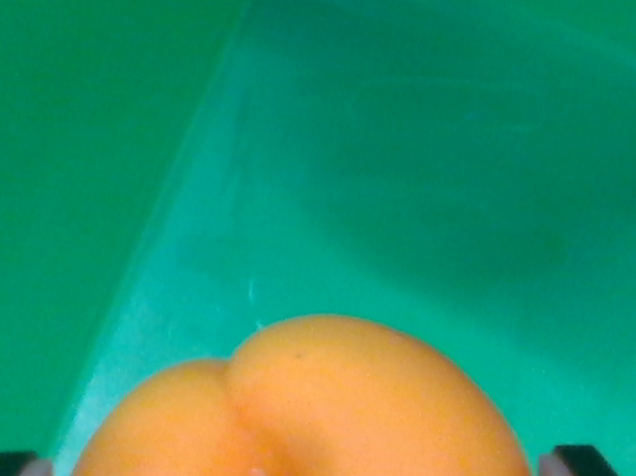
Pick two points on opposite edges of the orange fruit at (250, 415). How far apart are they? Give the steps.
True size ~ 5.1 cm
Edges: (110, 415), (500, 415)
Apparent size = 500 - 110 = 390 px
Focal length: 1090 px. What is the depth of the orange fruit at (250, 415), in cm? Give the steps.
Depth = focal length * true size / apparent size = 1090 * 5.1 / 390 = 14.3 cm
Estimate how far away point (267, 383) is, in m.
0.138
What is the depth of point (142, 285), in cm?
25.3
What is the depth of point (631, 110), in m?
0.247
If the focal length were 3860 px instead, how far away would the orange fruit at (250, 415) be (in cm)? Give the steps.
Depth = focal length * true size / apparent size = 3860 * 5.1 / 390 = 50.5 cm
